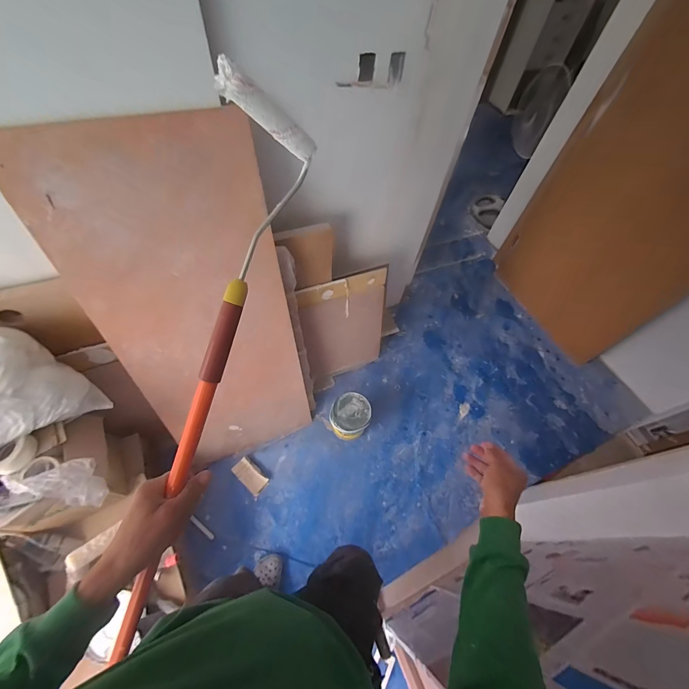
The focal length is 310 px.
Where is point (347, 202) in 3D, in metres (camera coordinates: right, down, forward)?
(0.012, -0.518, 1.149)

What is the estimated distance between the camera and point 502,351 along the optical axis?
68.83 inches

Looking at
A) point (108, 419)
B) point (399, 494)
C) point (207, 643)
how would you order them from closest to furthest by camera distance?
point (207, 643) < point (108, 419) < point (399, 494)

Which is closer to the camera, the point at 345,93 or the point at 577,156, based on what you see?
the point at 345,93

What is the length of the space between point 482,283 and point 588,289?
541 millimetres

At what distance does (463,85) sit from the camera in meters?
1.009

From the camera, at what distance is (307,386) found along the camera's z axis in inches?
54.98

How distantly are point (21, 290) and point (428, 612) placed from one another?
1.430m

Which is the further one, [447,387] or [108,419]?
[447,387]

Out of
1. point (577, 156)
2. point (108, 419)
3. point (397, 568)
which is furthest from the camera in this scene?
point (577, 156)

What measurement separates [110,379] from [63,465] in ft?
1.059

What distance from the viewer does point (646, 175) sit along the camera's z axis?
131.6 centimetres

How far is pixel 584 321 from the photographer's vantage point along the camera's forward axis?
1.628 m

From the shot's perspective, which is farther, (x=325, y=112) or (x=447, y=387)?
(x=447, y=387)

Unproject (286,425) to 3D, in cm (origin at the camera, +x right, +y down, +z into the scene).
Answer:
(-26.3, 36.5, 142.2)

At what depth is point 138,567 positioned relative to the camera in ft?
1.100

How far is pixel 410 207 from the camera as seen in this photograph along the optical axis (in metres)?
1.303

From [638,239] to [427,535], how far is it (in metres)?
1.570

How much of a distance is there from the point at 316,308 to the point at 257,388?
40.3 centimetres

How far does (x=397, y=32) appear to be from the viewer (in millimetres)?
815

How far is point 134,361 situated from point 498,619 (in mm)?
1061

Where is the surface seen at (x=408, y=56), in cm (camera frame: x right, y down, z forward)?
(18.1, -80.7, 88.2)

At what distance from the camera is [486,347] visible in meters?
1.770
